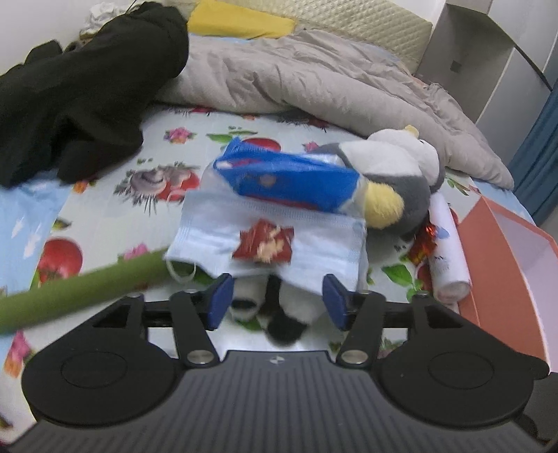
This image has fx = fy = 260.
the white cylinder located at (448, 251) depth estimate	31 centimeters.
the small panda plush located at (276, 310) depth	23 centimeters.
the pale blue face mask located at (279, 244) depth from viewpoint	20 centimeters.
